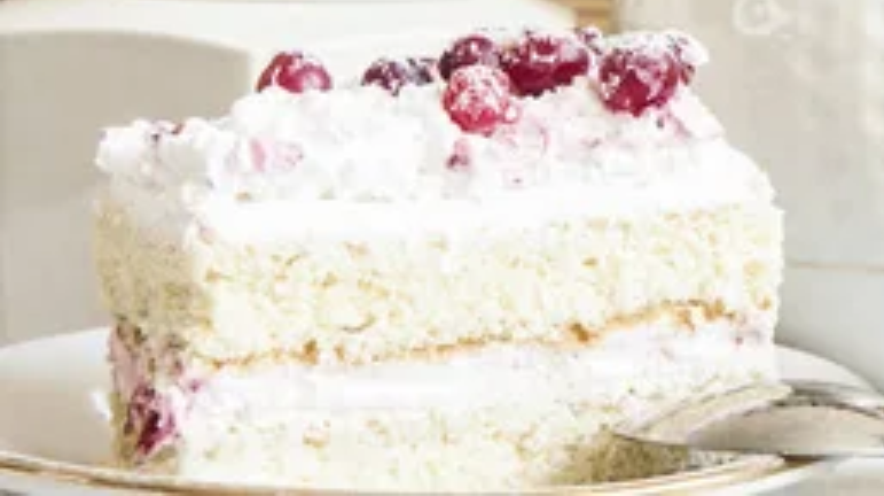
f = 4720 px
Q: Find the depth of the cake sponge layer at pixel [428, 277]. Measure in inches. Reply in plain English.
A: The cake sponge layer at pixel [428, 277] sits about 29 inches away.
Q: Tell me the distance from the viewpoint to the cream filling layer at pixel [479, 373]. Measure in inches. Reply in plain English.
A: I'd estimate 29 inches.
Q: Does the point at [806, 263] fall at a range of less than 10 inches from the camera?
A: No.
Q: How far into the scene is the white frosting, counting from the camera? Measure in inches. Reply in plain English.
A: Maybe 29 inches.
Q: Tell me how far into the scene the point at [844, 136] sits, measured from the camera. Measure in inches. Reply in plain English.
A: Looks like 31 inches.
Q: Depth estimate for the point at [576, 105], please. Measure in inches. Reply in plain English.
A: About 30 inches.
Q: is the point at [163, 270] closer than 10 inches to the camera
A: No.
